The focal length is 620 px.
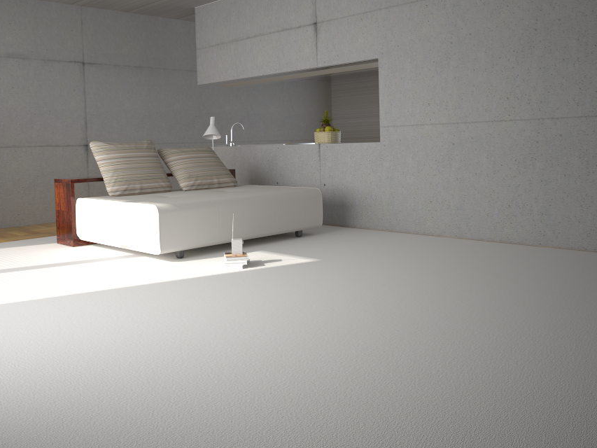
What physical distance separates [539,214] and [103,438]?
185 inches

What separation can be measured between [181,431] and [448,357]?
1.33 m

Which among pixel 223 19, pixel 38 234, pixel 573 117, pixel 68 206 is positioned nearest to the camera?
pixel 573 117

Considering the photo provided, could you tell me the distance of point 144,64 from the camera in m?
9.61

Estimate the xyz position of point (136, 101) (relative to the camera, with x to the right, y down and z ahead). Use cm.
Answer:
(-255, -192, 958)

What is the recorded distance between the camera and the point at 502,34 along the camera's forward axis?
230 inches

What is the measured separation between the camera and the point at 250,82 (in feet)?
30.1

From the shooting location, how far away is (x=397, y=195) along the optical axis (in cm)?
694

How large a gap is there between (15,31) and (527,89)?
6.62 meters

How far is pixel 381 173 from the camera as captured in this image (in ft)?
23.2

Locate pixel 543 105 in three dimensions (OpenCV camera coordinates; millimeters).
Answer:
(2251, -1091, 5667)

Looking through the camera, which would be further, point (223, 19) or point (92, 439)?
point (223, 19)

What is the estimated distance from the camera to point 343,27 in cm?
719

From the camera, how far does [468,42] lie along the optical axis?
6.10 m

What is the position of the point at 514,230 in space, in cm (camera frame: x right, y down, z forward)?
(208, 6, 603)

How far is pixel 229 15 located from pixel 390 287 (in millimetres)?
5647

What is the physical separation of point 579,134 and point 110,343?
171 inches

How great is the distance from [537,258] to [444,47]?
238 cm

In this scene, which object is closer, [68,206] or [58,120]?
[68,206]

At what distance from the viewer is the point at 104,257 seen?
589cm

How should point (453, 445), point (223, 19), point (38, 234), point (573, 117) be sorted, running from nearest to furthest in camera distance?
1. point (453, 445)
2. point (573, 117)
3. point (38, 234)
4. point (223, 19)

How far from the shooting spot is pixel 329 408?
2.47 metres

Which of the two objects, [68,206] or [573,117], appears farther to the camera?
[68,206]
